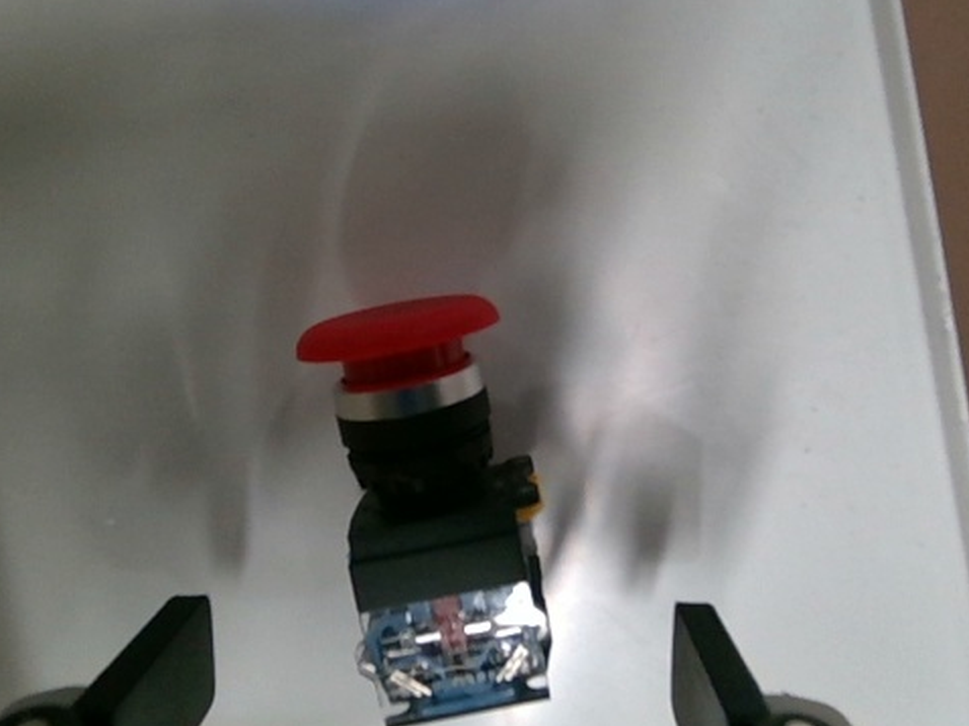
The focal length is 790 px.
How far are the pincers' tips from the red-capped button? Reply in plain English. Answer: 0.063 m in a straight line.
